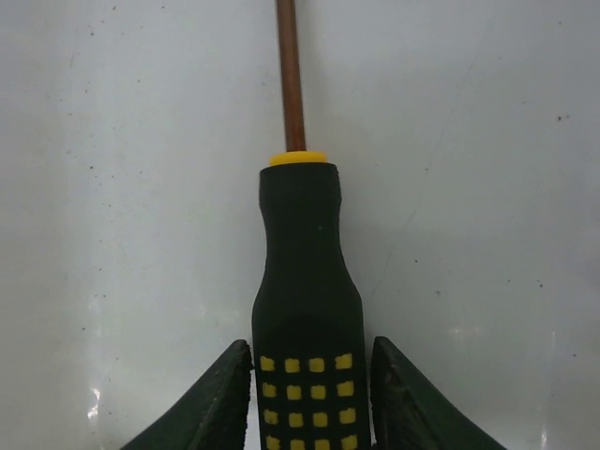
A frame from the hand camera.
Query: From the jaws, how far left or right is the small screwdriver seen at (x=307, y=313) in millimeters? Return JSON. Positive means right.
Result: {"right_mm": -1}
